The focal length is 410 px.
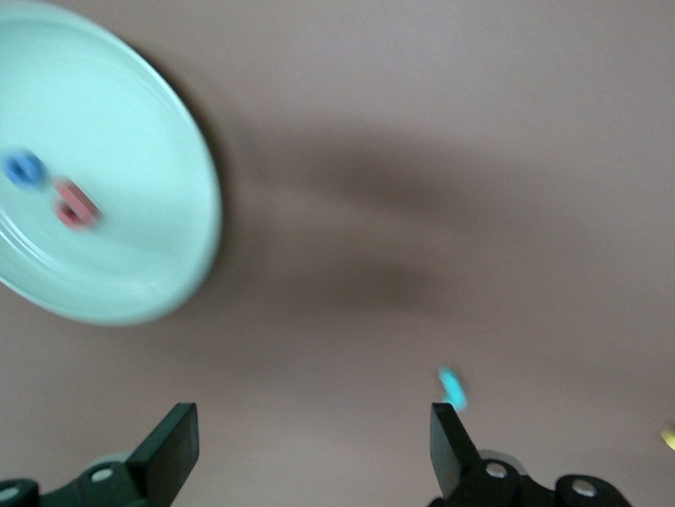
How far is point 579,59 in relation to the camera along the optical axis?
22.5 centimetres

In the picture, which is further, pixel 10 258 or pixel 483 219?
pixel 10 258

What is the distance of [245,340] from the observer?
1.067 ft

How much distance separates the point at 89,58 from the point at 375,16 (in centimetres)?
17.2

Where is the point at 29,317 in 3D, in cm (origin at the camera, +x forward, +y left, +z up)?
(34.0, 26.2, -5.0)

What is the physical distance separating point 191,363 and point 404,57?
0.923 ft

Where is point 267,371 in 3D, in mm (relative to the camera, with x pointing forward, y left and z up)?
(335, 60, -93)

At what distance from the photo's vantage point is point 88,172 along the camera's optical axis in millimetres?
278

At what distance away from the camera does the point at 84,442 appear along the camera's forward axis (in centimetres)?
39.5

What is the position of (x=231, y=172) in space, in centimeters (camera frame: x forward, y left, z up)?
(27.2, 7.3, 5.7)

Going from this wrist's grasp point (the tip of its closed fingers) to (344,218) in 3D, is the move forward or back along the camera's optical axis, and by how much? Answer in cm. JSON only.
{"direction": "forward", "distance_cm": 11.2}

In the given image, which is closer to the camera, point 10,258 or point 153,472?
point 153,472

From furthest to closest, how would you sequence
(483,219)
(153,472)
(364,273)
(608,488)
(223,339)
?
(223,339), (364,273), (483,219), (153,472), (608,488)

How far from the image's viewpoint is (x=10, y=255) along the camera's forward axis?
0.30 metres

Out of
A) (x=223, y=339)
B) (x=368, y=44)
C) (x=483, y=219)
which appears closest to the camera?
(x=368, y=44)

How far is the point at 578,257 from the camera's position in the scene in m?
0.27

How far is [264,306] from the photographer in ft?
1.02

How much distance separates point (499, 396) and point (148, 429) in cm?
31.4

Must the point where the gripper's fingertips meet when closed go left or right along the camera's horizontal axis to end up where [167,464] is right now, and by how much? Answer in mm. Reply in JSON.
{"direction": "left", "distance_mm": 43}

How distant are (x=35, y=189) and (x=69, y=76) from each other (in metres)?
0.09

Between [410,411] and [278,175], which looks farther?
[410,411]

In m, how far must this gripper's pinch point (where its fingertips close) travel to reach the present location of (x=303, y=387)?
0.18

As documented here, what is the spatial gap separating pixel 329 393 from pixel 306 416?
3.4 cm

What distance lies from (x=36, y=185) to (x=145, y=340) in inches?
5.52

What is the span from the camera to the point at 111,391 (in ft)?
1.19

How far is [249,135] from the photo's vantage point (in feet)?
0.86

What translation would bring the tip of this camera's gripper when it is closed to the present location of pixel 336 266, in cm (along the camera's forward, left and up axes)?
(12.7, -0.8, 5.6)
